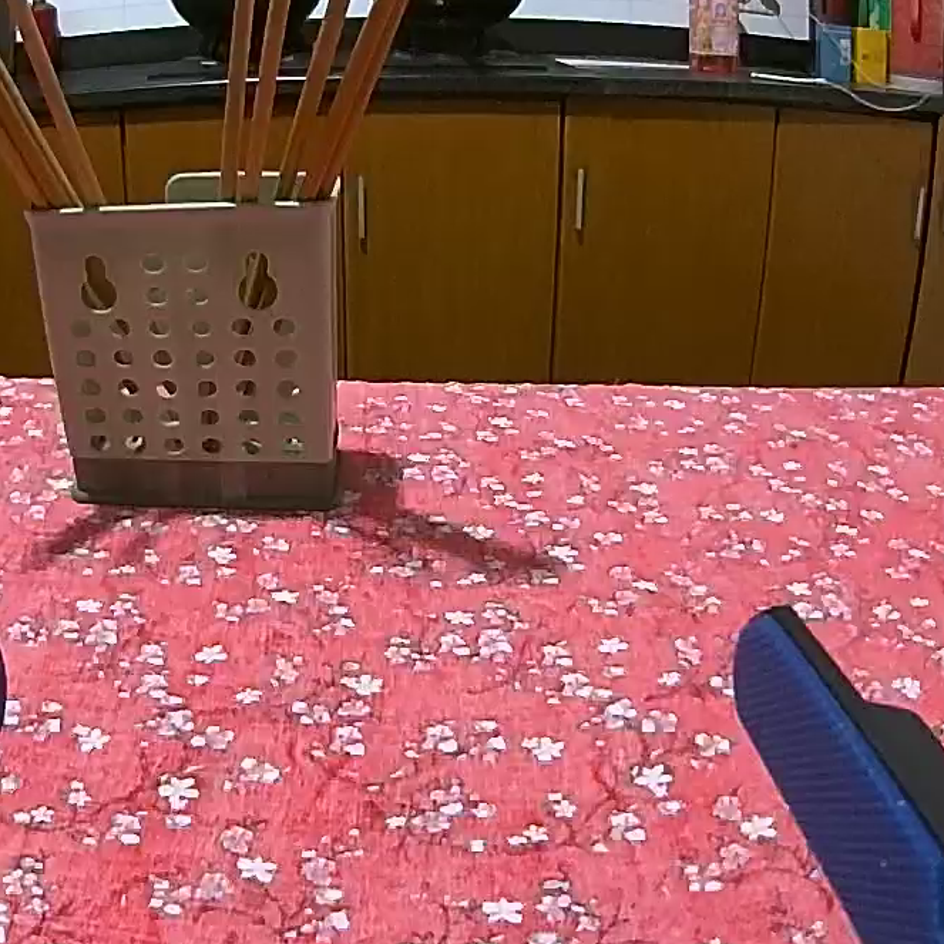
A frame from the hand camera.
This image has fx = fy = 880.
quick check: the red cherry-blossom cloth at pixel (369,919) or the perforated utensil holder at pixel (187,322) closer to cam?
The red cherry-blossom cloth is closer to the camera.
